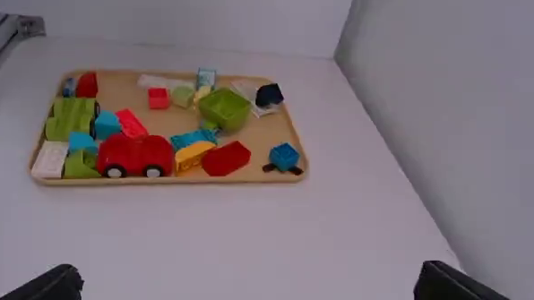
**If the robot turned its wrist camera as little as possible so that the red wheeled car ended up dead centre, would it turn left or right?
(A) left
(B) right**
A

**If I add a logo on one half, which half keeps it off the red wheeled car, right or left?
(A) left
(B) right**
B

